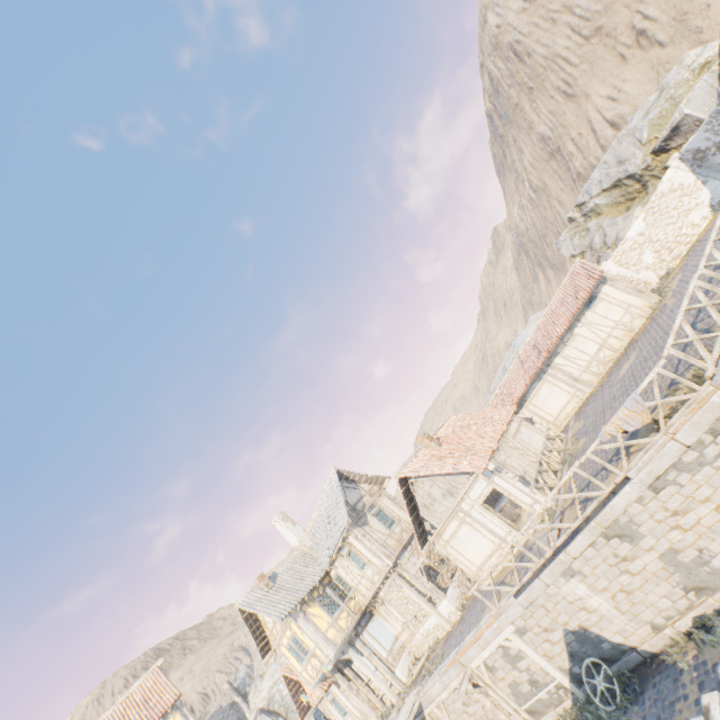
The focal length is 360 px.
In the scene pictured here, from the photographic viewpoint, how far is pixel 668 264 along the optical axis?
66.1ft

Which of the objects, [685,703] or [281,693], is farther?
[281,693]

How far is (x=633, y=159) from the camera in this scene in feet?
73.4

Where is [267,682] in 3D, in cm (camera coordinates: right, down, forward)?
(-1320, 4583, 5119)

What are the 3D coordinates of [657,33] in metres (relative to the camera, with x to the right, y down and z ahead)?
(28.10, -30.87, 34.00)

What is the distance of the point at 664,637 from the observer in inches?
392

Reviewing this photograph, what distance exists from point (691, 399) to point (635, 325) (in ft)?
41.4

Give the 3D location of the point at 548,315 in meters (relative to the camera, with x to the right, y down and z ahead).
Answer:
(12.06, -2.84, 23.05)

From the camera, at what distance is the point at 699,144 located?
56.7 ft

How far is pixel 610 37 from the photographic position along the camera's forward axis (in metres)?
40.3

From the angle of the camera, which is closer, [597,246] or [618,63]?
[597,246]

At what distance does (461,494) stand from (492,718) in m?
8.20

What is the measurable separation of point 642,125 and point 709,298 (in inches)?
642

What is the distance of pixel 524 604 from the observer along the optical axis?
473 inches

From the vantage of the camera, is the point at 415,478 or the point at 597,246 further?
the point at 597,246

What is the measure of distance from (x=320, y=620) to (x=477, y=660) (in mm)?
9738

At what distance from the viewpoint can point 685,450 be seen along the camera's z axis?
8.75m

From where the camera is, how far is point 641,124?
2186 cm

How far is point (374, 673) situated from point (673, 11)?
2235 inches

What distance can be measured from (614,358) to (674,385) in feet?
35.7

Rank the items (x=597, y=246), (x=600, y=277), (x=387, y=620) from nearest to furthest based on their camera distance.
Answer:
(x=600, y=277) → (x=387, y=620) → (x=597, y=246)

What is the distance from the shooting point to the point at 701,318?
463 inches

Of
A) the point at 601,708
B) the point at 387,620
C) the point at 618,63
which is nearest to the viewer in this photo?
the point at 601,708
